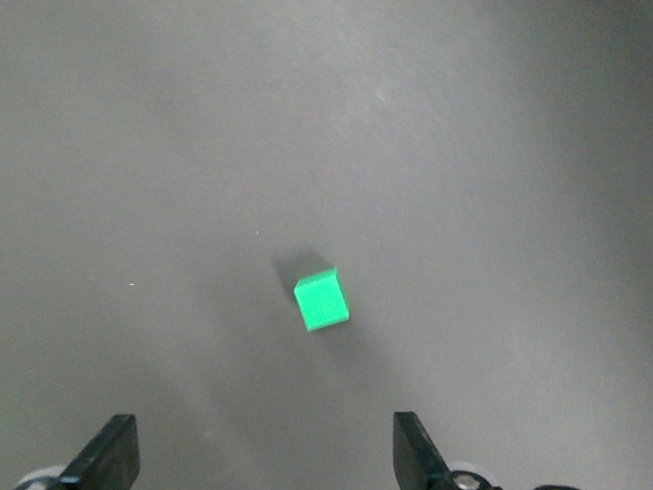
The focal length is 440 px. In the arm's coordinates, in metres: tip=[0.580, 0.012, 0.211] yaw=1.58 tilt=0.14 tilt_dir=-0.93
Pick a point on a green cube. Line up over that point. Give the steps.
Green cube: at (319, 291)
Spot straight below the gripper: (308, 313)
Error right in the image: about 0.009 m
Error up in the image: about 0.018 m
Image right, in the arm's axes = (cos(yaw), sin(yaw)) = (cos(1.58), sin(1.58)) = (-0.009, 1.000)
Image up, in the arm's axes = (-sin(yaw), cos(yaw)) = (-1.000, -0.009)
Move = error right * image right + error up * image up = 0.009 * (-0.009, 1.000) + 0.018 * (-1.000, -0.009) = (-0.018, 0.009) m
Goal = tip + move = (0.580, 0.012) + (-0.018, 0.009) = (0.562, 0.021) m
Distance to move = sqrt((-0.018)^2 + 0.009^2) = 0.02012 m
Lined up already (within 0.02 m)? 0.02012 >= 0.02, so no
